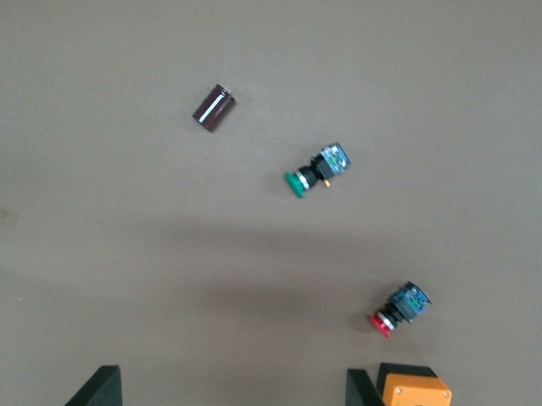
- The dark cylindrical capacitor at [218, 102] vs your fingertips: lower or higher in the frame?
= higher
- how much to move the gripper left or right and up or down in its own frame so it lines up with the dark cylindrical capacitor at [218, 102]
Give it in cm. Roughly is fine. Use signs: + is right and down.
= (-4, -19)
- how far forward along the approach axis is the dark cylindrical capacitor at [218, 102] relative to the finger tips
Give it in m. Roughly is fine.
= 0.33
